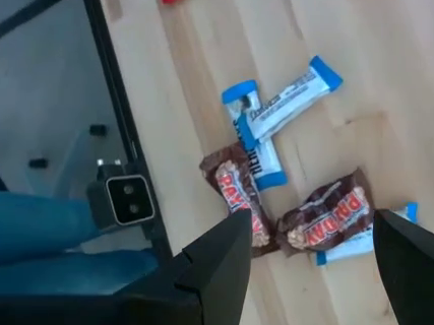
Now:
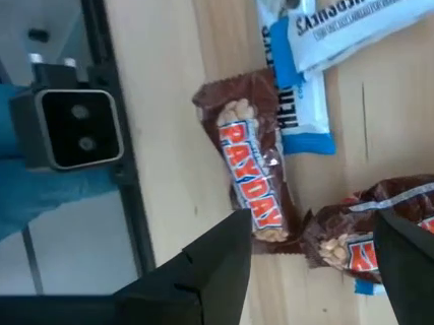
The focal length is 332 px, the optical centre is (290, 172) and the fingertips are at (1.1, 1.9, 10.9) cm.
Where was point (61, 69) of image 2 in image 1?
[114, 166]
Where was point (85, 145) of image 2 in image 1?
[133, 209]
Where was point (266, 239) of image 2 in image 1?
[256, 244]
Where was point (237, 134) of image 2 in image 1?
[228, 180]
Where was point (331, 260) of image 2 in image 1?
[296, 244]
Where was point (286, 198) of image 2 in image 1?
[263, 214]
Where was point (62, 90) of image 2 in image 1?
[118, 178]
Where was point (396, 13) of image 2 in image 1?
[298, 102]
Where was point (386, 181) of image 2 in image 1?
[317, 189]
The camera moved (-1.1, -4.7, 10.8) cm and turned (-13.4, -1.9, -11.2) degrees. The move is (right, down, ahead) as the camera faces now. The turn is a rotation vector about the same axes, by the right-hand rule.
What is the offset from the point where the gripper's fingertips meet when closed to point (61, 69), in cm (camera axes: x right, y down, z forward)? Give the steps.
Match in image 1: (114, 166)
Lens distortion: small
Without the rotation = (114, 166) rotated by (13.4, 1.9, 11.2) degrees = (133, 53)
Shift in x = 133 − 61 = 72 px
Pixels from centre = 133 − 290 = -157 px
Depth = (focal length × move right − pixels from centre × move ahead) / shift = (332 × (-1.1) − (-157) × 10.8) / 72 = (-365.2 − (-1695.6)) / 72 = 1330.4 / 72 = 18.5 cm
Right of the camera ≈ -12.9 cm
Down from the camera ≈ -5.8 cm
Offset = (right, down, depth) − fingertips = (-12.9, -5.8, 18.5) − (1.1, 1.9, 10.9) = (-14.0, -7.7, 7.6) cm
Would the fingertips close on that exact spot? no
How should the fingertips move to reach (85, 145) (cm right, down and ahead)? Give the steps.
Match in image 1: (133, 209)
Lens distortion: small
Without the rotation = (133, 209) rotated by (13.4, 1.9, 11.2) degrees = (148, 101)
Shift in x = 148 − 85 = 63 px
Pixels from centre = 148 − 290 = -142 px
Depth = (focal length × move right − pixels from centre × move ahead) / shift = (332 × (-1.1) − (-142) × 10.8) / 63 = (-365.2 − (-1533.6)) / 63 = 1168.4 / 63 = 18.5 cm
Right of the camera = (x − centre x) × depth / focal length = (85 − 290) × 18.5 / 332 = -11.4 cm
Down from the camera = (y − centre y) × depth / focal length = (145 − 172) × 18.5 / 332 = -1.5 cm
Offset = (right, down, depth) − fingertips = (-11.4, -1.5, 18.5) − (1.1, 1.9, 10.9) = (-12.5, -3.4, 7.6) cm
Would the fingertips close on that exact spot? no
